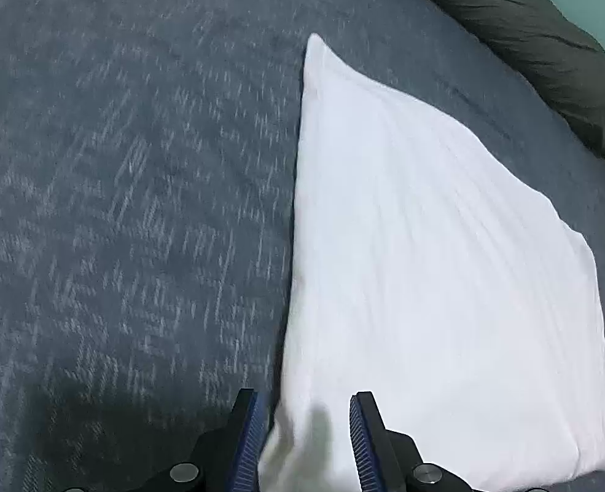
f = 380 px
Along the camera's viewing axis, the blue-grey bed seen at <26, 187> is 0.13 m out.
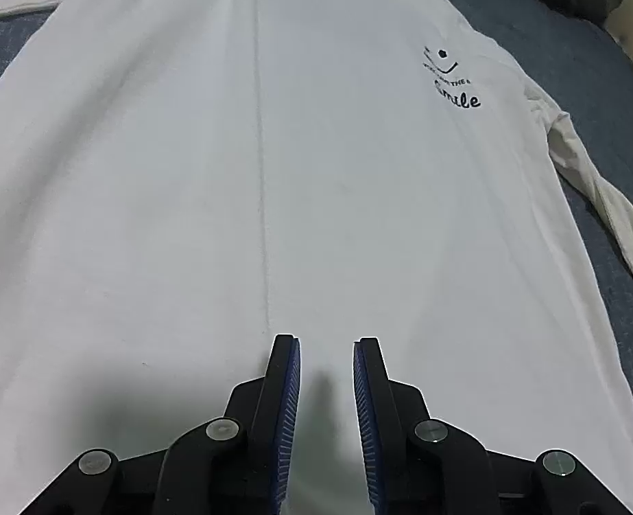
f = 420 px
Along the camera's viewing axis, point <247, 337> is 0.16 m out.
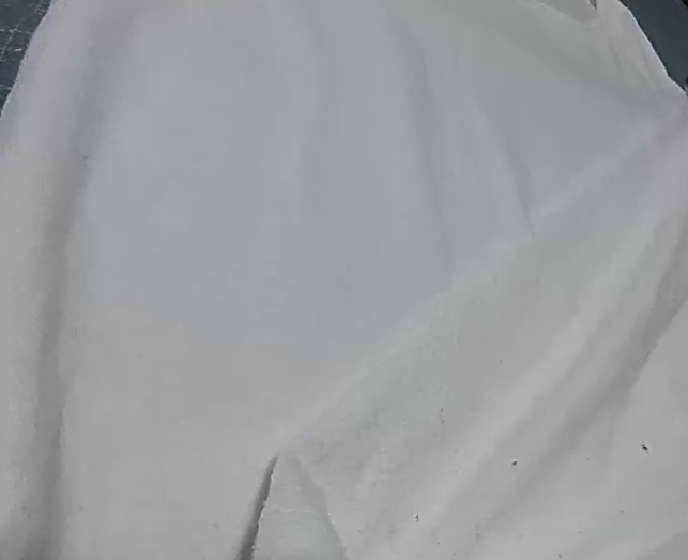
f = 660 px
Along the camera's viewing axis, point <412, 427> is 0.15 m out.
